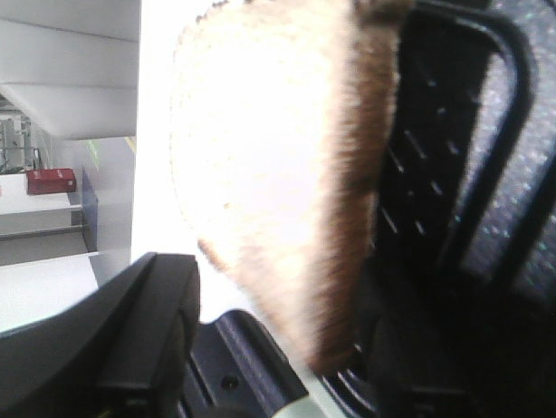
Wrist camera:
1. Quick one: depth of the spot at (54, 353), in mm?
72 mm
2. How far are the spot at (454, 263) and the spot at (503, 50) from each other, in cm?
5.1 cm
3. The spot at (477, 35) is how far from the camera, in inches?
3.9 in
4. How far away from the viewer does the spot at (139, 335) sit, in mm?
85 mm
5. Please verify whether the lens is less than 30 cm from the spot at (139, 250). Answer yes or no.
No
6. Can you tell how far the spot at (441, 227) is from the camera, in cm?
11.4 cm
